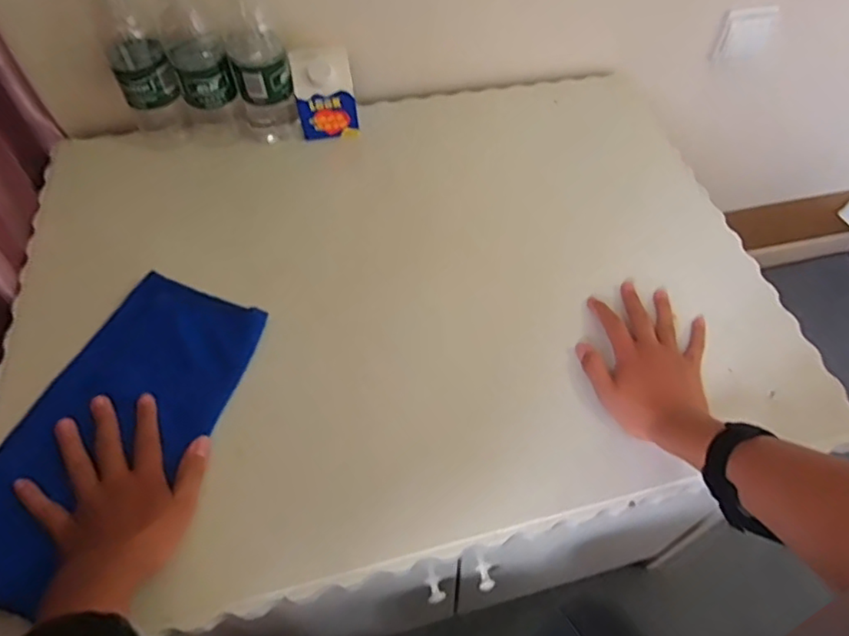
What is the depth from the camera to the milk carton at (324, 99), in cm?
74.6
